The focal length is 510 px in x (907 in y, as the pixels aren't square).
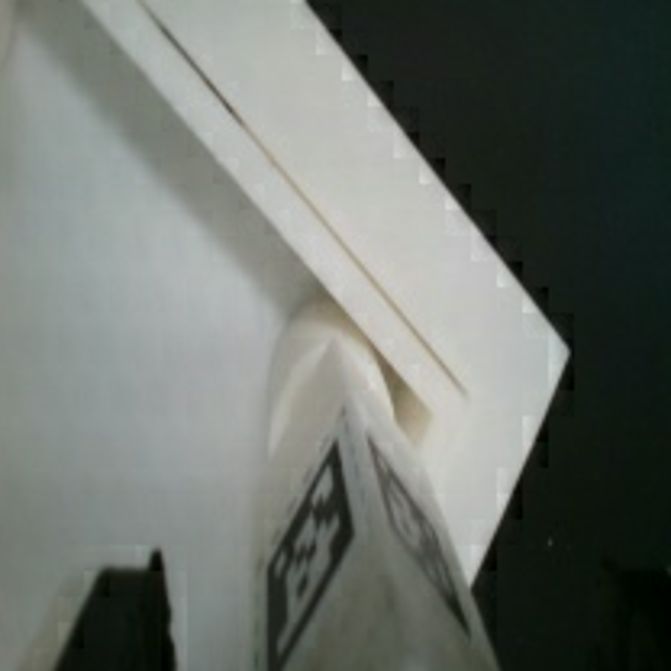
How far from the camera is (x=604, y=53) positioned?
0.15 metres

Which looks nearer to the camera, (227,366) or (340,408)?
(340,408)

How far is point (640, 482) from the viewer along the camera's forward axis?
178 mm

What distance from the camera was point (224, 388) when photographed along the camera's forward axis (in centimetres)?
15.5

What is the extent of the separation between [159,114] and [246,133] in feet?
0.12

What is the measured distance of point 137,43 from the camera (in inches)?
4.47

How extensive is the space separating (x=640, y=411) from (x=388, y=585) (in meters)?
0.14

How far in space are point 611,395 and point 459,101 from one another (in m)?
0.08

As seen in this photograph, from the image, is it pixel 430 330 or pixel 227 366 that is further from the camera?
pixel 227 366

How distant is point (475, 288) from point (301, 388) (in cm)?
4.7

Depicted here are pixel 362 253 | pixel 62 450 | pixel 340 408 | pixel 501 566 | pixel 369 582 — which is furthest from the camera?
pixel 501 566

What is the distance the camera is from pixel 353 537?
78 millimetres

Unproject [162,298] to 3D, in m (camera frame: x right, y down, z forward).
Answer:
(-0.050, -0.006, 0.149)

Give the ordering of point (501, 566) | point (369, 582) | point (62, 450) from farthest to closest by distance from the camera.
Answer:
point (501, 566) > point (62, 450) > point (369, 582)

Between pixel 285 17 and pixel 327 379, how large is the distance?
0.05m

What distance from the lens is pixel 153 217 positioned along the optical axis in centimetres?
14.5

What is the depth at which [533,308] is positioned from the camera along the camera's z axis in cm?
13.4

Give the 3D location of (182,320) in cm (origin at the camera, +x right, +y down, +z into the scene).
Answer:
(-4.5, -0.2, 15.0)

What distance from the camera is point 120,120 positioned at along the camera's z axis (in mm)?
140

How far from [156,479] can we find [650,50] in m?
0.17

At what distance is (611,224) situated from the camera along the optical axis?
6.39 inches

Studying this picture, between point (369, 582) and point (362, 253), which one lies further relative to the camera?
point (362, 253)

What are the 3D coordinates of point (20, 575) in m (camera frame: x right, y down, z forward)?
(-0.095, 0.041, 0.157)
